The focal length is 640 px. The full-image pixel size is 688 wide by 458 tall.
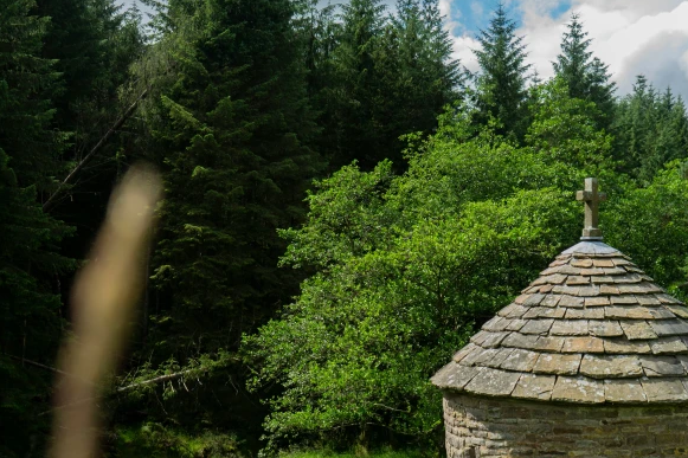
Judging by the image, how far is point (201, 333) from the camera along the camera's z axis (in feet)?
55.7

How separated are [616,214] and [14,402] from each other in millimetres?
13439

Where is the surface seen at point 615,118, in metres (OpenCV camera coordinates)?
(17.13, -6.96, 39.71)

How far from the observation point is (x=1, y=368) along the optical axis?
12129mm

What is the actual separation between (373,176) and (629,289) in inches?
357

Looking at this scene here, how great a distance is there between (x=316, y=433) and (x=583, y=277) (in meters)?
10.7

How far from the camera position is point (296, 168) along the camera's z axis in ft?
60.3

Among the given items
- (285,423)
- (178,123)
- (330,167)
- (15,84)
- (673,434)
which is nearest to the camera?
(673,434)

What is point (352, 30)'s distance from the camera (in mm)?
26618

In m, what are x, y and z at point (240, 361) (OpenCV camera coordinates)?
(-2.58, 3.34, 16.21)

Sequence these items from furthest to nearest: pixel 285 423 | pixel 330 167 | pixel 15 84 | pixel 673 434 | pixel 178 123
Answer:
pixel 330 167
pixel 178 123
pixel 15 84
pixel 285 423
pixel 673 434

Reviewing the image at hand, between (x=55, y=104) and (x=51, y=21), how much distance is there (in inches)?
88.0

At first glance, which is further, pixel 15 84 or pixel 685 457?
pixel 15 84

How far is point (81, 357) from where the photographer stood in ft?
52.0

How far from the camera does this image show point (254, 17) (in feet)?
61.3

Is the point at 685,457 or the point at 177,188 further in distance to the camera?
the point at 177,188

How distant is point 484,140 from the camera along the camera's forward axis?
62.1ft

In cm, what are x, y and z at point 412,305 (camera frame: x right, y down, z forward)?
(136, 152, 1256)

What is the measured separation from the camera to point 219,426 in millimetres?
16525

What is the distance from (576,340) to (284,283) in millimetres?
12560

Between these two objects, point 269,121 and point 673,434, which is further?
point 269,121

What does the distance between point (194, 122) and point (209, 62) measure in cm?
216

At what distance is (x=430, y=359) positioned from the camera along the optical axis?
11.9 m
